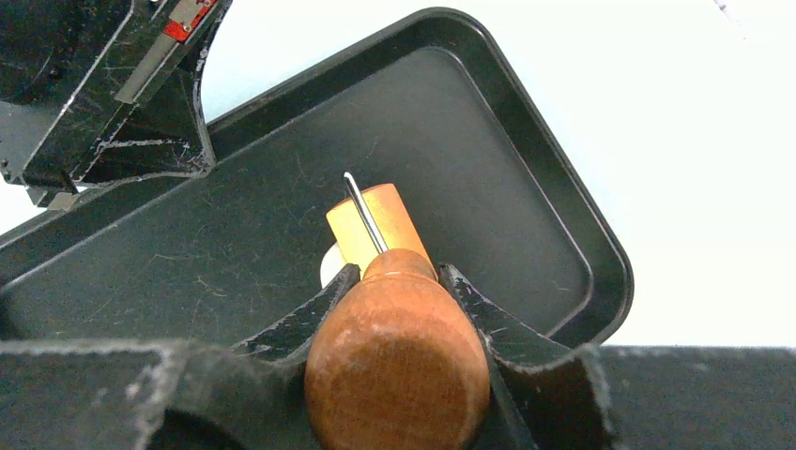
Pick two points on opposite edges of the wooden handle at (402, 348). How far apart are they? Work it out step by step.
Actual size ≈ 2.9 cm
Edge pixels: (311, 350), (482, 347)
Size in the image = √((482 - 311)² + (350 - 347)²) = 171 px
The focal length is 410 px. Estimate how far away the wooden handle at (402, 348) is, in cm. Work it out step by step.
Depth = focal length · actual size / size in the image = 410 · 2.9 / 171 = 7.0 cm
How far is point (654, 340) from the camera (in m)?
0.290
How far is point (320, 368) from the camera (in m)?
0.065
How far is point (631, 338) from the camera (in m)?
0.291
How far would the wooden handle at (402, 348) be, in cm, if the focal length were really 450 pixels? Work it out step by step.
Depth = focal length · actual size / size in the image = 450 · 2.9 / 171 = 7.6 cm
